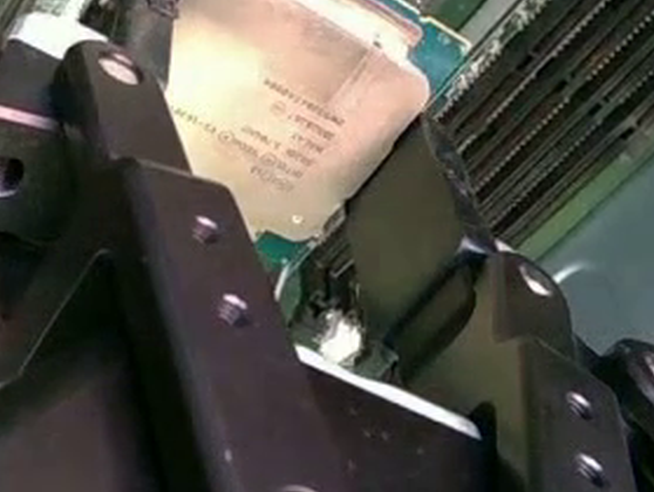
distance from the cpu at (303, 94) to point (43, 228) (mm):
55
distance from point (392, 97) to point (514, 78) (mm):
59
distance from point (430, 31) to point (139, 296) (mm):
89
